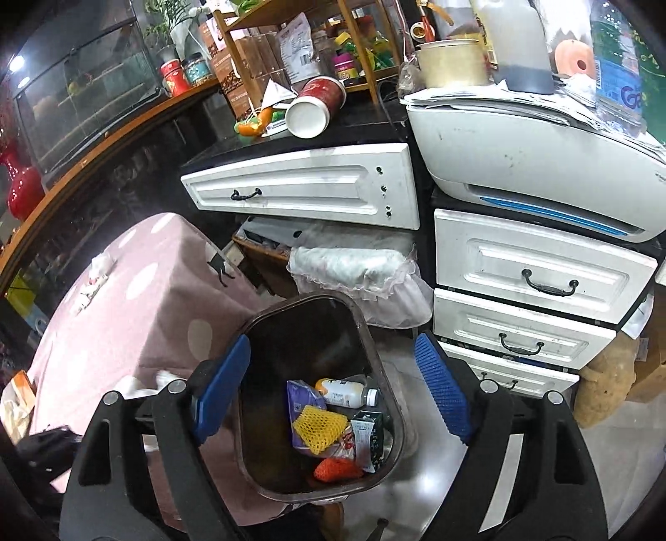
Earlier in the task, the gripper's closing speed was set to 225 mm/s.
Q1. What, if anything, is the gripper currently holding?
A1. The gripper is not holding anything, as its jaws are open and the space between their blue pads is free of any grasped object.

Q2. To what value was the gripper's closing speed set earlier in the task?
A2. The gripper's closing speed was set to 225 mm/s.

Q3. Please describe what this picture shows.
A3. The picture shows a gripper above a dark bin containing assorted items, with a pink polka-dot cloth to the left and white drawers and a cluttered counter behind and to the right.

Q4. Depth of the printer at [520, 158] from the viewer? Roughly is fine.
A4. In this image, the depth of the printer at [520, 158] is roughly 201 mm.

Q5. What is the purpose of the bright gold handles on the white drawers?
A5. The handles on the white drawers are black rather than bright gold, and they serve to pull the drawers open.

